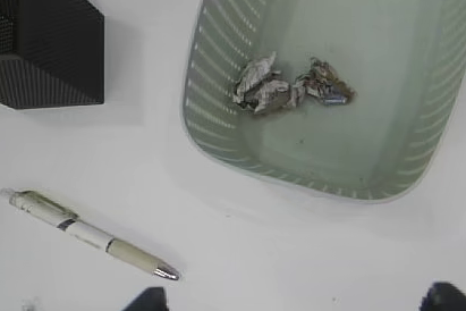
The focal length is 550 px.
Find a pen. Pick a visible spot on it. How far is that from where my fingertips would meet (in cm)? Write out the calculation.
Where the fingertips would meet: at (292, 300), depth: about 12.1 cm
Pen: at (27, 200), depth: about 40.9 cm
Forward = object depth - fingertip depth = 40.9 - 12.1 = 28.8 cm
Right of the fingertips: about -19.6 cm
Down from the fingertips: about -1.3 cm
Distance = sqrt(forward^2 + right^2 + down^2) = sqrt(28.8^2 + (-19.6)^2 + (-1.3)^2) = 34.9 cm
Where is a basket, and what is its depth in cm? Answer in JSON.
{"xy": [384, 6], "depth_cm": 40.8}
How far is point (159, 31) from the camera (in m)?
0.427
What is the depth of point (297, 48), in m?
0.411
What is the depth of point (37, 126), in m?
0.427
